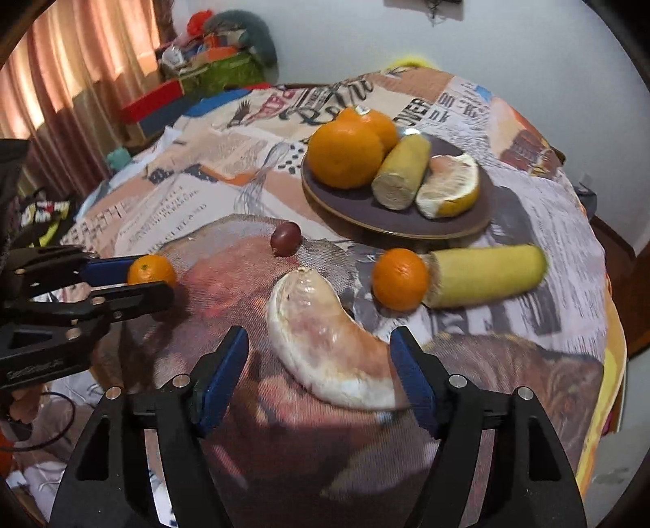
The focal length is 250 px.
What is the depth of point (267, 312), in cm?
12.7
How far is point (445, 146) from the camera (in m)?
0.243
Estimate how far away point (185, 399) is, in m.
0.065
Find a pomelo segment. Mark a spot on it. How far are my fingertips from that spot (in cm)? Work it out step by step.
Where the fingertips would meet: pixel (319, 338), depth ≈ 12.9 cm
Pomelo segment: pixel (325, 345), depth ≈ 11.7 cm
Forward = object depth − fingertip depth = 11.7 − 12.9 = -1.2 cm
Right of the fingertips ≈ 0.3 cm
Down from the fingertips ≈ 0.0 cm
Straight-line distance = √(forward² + right² + down²) = √((-1.2)² + 0.3² + 0.0²) = 1.2 cm
